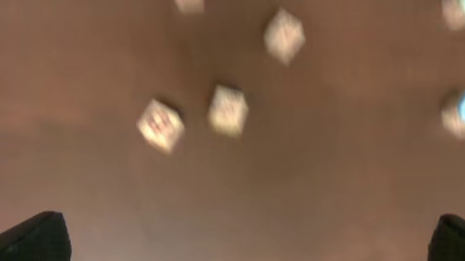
| the white block @ (284, 34) lateral side vs the fingertips | Right |
| fingers to the white block @ (284, 34) forward along the tool axis | 346 millimeters |
